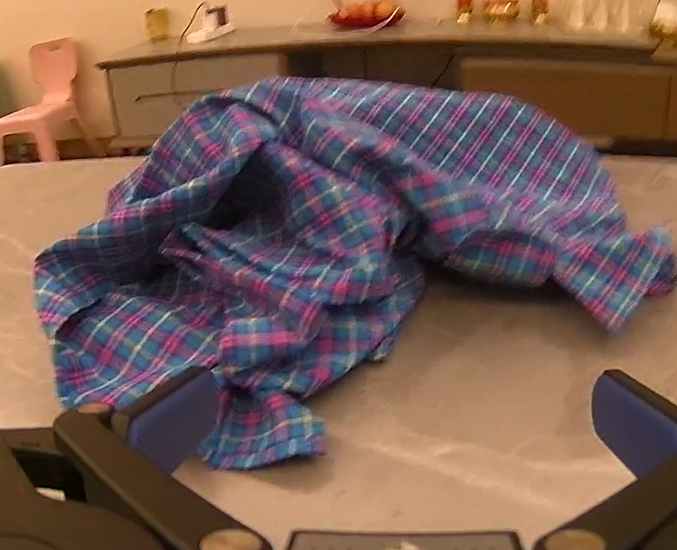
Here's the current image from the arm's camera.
Looking at point column 263, row 113 and point column 633, row 67, the one further back is point column 633, row 67.
The front-to-back separation from point column 292, row 7 back to point column 33, row 83 is 0.34 m.
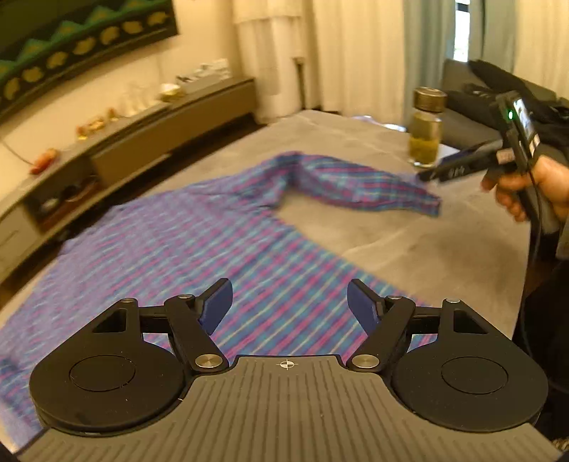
Looking at point column 268, row 97 and point column 438, row 32, the one further back is point column 268, row 97.
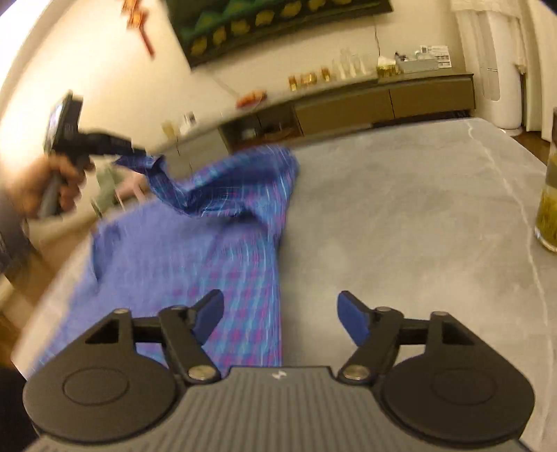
Looking at point column 252, row 431 and point column 187, row 96, the one further back is point column 187, row 96.
